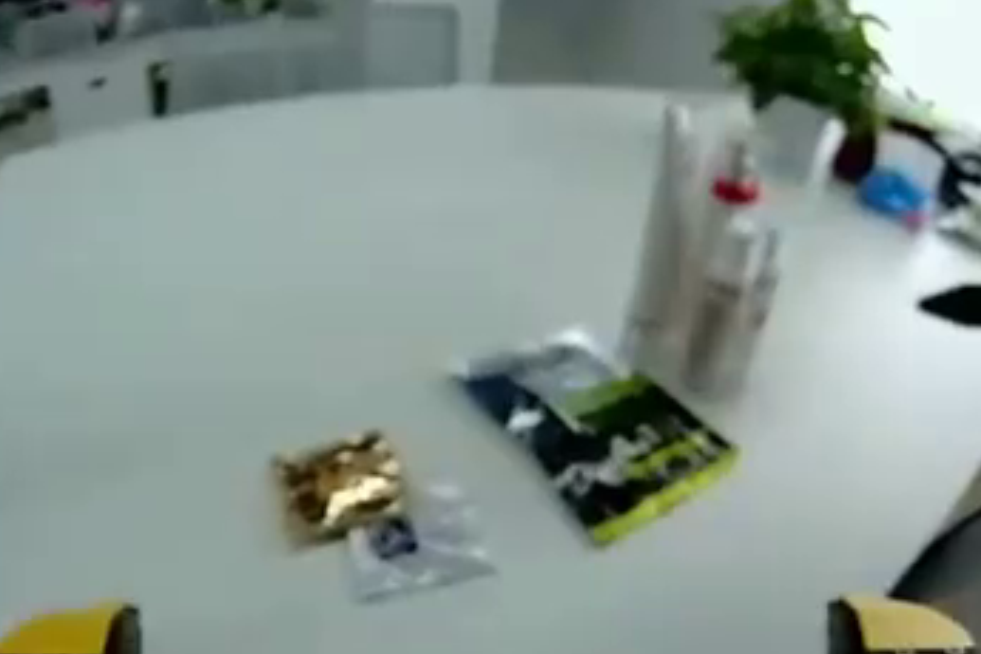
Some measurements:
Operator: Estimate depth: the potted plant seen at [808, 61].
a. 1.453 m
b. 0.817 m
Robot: b
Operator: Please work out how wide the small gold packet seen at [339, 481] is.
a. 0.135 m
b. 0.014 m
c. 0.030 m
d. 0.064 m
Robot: d
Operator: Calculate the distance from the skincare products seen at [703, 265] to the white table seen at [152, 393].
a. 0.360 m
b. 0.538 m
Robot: a
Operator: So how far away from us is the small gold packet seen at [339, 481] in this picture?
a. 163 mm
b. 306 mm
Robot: b
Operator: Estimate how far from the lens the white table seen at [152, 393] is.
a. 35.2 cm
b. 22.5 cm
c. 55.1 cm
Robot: a
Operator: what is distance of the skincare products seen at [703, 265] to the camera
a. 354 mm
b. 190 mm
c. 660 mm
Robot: a
